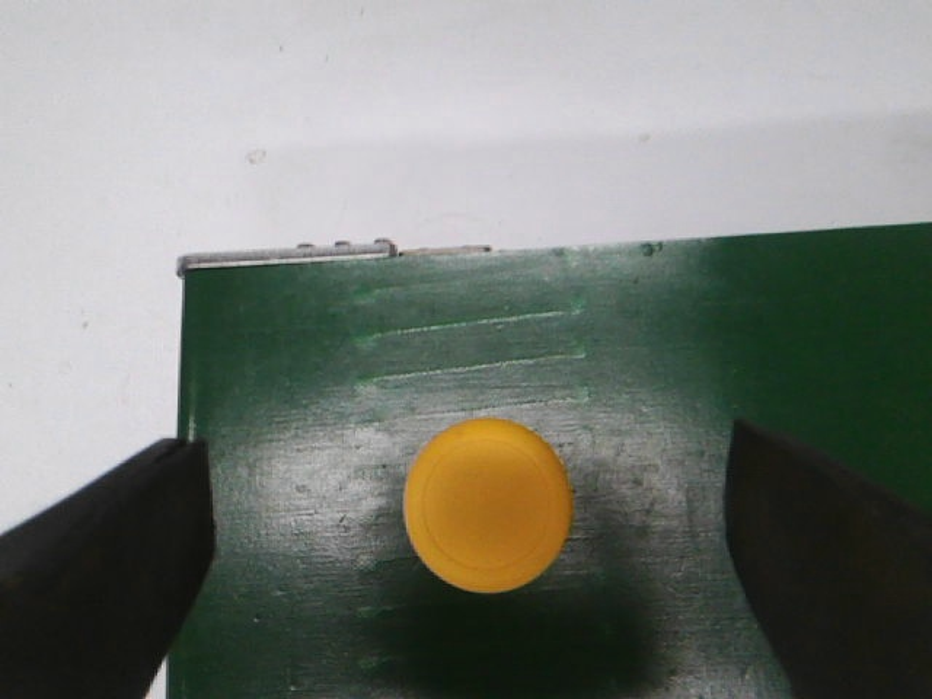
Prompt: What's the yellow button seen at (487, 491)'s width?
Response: 3.7 centimetres

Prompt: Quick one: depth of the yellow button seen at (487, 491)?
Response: 15.7 centimetres

